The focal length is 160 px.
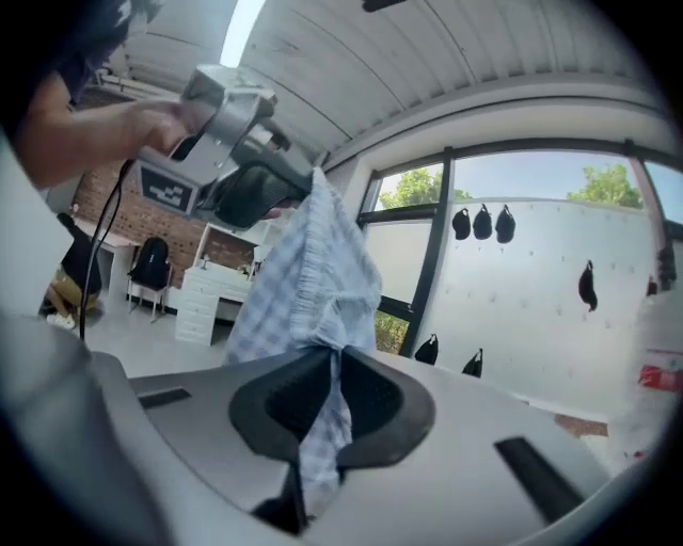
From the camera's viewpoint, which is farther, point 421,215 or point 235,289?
point 235,289

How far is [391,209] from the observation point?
1.47 metres

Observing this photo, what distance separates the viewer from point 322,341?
103 millimetres

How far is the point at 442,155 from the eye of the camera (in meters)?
1.18

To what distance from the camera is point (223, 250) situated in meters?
1.84

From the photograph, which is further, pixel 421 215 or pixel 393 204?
pixel 393 204

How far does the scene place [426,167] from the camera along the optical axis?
1.33m

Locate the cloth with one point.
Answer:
(315, 277)

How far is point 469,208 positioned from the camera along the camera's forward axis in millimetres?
963

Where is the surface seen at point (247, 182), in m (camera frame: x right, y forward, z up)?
(-0.093, 0.140, 0.088)

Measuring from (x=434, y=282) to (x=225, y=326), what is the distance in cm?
254.2

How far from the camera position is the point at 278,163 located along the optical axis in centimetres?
13.6

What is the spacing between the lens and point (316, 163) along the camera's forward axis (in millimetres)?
2131

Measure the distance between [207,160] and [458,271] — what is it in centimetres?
125.6

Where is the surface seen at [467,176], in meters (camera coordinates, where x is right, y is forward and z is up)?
(1.075, 1.011, 0.765)

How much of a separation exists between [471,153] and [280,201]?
1732 mm

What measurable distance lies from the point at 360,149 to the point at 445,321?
1982 millimetres
